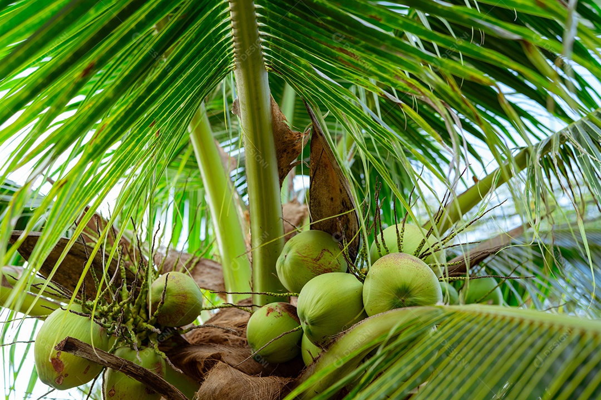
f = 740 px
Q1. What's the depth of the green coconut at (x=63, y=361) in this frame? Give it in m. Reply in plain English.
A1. 1.79 meters from the camera.

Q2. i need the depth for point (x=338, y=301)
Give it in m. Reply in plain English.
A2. Approximately 1.75 meters.

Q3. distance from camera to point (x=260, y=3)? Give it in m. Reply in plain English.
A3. 1.66 meters, roughly.

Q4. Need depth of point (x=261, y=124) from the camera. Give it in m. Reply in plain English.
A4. Its depth is about 1.91 meters.

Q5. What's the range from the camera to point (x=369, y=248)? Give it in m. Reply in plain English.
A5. Depth: 1.87 meters.

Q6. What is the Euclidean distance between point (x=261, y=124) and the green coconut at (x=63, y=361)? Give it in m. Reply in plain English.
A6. Around 0.76 meters.

